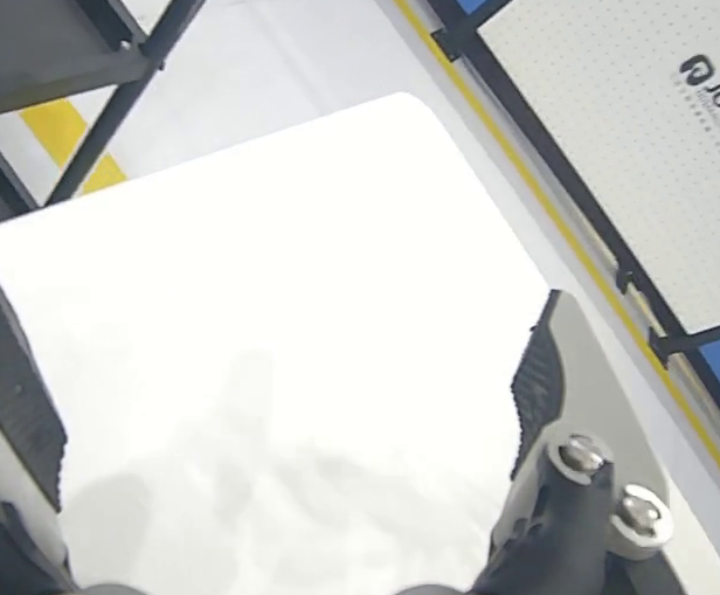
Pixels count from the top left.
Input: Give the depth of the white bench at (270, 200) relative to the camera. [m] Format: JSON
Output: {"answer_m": 0.243}
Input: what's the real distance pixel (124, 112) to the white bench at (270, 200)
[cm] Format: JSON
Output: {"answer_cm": 38.5}
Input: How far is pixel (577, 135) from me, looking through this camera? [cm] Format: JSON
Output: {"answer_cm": 216.3}
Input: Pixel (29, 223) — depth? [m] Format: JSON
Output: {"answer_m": 0.161}
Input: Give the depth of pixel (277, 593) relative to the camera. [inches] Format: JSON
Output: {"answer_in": 7.1}
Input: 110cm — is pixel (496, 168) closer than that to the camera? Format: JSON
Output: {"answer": false}
